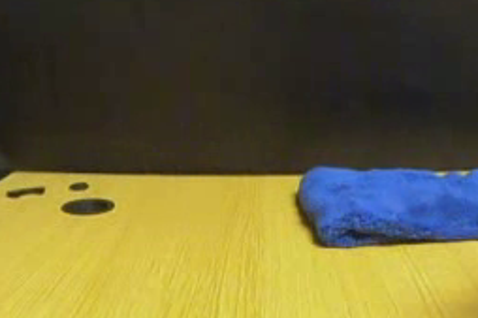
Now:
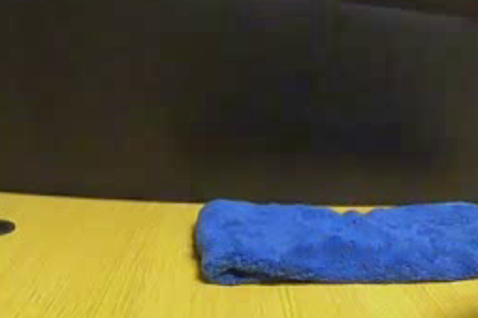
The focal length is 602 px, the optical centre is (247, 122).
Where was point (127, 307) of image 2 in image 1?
[251, 273]
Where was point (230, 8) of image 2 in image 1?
out of view
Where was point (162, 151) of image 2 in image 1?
[260, 122]
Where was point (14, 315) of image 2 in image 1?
[138, 286]
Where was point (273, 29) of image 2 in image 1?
out of view
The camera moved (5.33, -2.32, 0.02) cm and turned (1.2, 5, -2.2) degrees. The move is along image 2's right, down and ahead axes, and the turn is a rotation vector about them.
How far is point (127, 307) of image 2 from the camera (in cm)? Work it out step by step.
Same point in image 1: (251, 273)
Lens distortion: too large to triangulate
Estimated depth ≈ 43.4 cm
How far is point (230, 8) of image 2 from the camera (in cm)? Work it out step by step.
Same point in image 1: out of view, so can't triangulate
Estimated depth ≈ 62.1 cm
